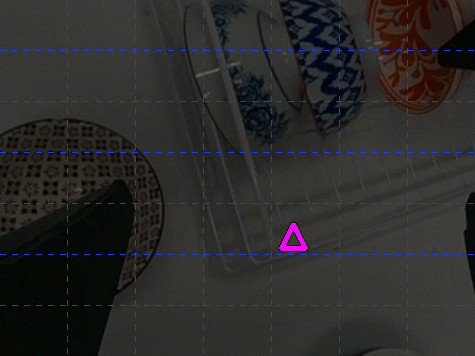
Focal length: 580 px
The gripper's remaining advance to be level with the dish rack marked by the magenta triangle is 16.1 centimetres.
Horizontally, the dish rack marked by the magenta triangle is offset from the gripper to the left.
